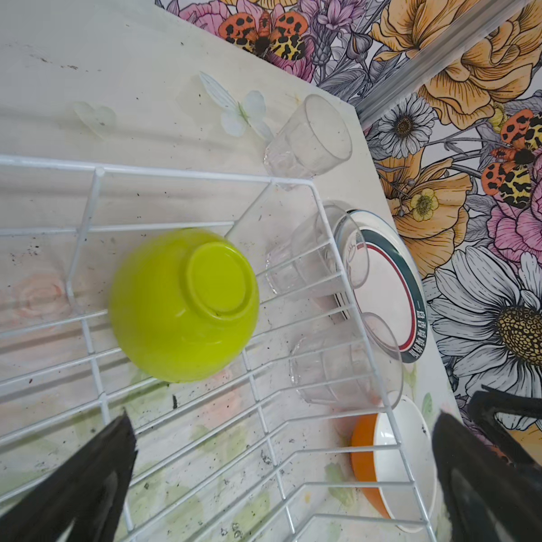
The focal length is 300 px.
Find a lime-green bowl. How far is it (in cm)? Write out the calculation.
Location: (185, 305)
Edge pixels: (132, 253), (236, 356)
Apparent span = sqrt((236 - 132)^2 + (356 - 253)^2) = 146 px
Real span: about 9.6 cm
Depth = focal length * real span / apparent span = 300 * 9.6 / 146 = 19.7 cm
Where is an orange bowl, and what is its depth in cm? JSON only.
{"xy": [364, 436], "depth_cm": 33.2}
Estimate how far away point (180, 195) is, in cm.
30.4
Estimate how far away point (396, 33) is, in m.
0.540
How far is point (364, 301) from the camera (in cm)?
39.5
